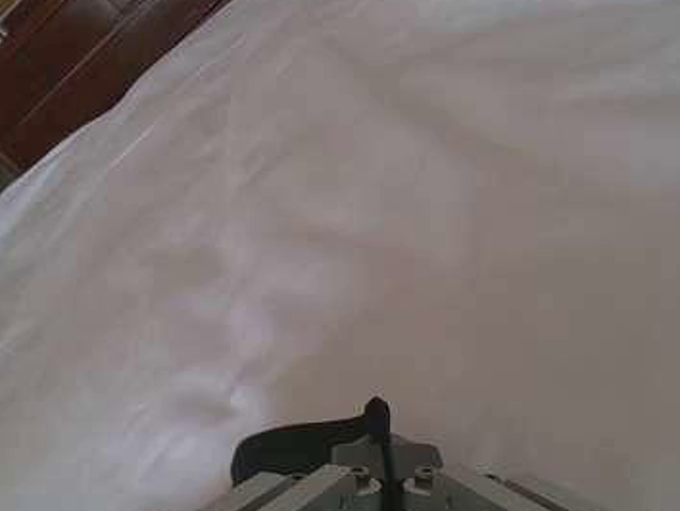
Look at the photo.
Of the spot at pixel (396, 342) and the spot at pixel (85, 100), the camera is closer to the spot at pixel (396, 342).
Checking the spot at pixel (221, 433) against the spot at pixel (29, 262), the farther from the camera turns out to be the spot at pixel (29, 262).
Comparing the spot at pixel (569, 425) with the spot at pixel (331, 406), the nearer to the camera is the spot at pixel (569, 425).
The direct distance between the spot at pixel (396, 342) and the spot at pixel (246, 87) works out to 439 mm.
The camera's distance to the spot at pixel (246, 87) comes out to 674 mm.
